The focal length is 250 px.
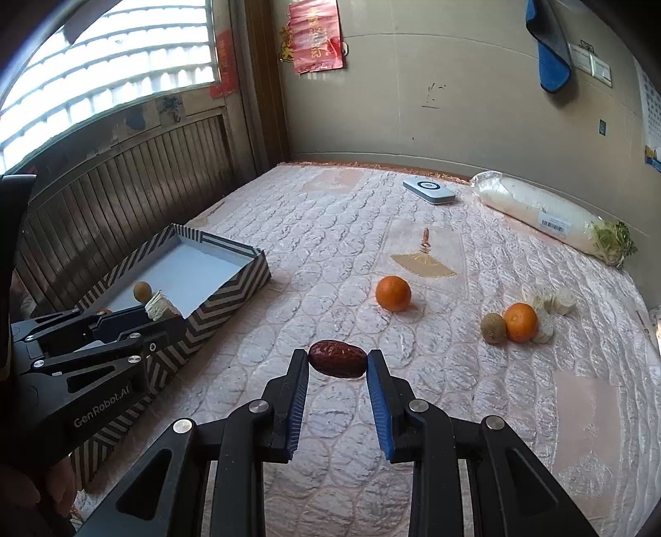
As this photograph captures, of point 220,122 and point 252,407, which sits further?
point 220,122

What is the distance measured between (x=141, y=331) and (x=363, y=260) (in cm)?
23.0

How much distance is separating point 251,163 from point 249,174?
1.55 inches

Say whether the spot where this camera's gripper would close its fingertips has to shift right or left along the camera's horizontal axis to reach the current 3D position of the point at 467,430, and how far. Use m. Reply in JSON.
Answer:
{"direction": "right", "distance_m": 0.044}

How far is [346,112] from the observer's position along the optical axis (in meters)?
0.626

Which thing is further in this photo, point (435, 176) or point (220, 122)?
point (220, 122)

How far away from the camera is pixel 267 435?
0.069 meters

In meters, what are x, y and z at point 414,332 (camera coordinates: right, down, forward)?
(0.071, 0.033, 0.209)

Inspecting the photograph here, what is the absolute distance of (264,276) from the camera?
0.260 m

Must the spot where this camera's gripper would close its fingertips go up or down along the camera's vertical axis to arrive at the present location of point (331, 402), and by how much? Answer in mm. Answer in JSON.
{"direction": "down", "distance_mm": 41}

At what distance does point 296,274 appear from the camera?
10.74 inches

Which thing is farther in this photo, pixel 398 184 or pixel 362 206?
pixel 398 184

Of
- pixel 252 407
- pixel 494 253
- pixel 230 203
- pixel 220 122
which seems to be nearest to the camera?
pixel 252 407

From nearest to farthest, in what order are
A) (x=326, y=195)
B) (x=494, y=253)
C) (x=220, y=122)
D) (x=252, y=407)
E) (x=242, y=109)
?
(x=252, y=407), (x=494, y=253), (x=326, y=195), (x=220, y=122), (x=242, y=109)

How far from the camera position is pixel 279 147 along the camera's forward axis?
0.733m

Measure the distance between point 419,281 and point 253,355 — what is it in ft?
0.580

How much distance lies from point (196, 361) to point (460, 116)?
78.8cm

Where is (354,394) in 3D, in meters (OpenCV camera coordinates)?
(0.016, 0.072, 0.173)

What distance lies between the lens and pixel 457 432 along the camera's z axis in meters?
0.067

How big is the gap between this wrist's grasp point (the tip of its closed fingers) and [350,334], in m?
0.086

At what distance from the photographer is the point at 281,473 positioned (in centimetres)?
13.3

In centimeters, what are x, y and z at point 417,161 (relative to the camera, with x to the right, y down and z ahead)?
(25.3, -39.3, 65.6)

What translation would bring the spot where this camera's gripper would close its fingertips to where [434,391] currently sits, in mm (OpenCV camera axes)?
(74, 35, 37)

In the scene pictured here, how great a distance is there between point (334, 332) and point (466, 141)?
26.90 inches

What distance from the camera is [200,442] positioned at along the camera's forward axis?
0.063 meters

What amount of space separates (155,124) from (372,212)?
1.657 ft

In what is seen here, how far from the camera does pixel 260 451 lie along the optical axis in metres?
0.064
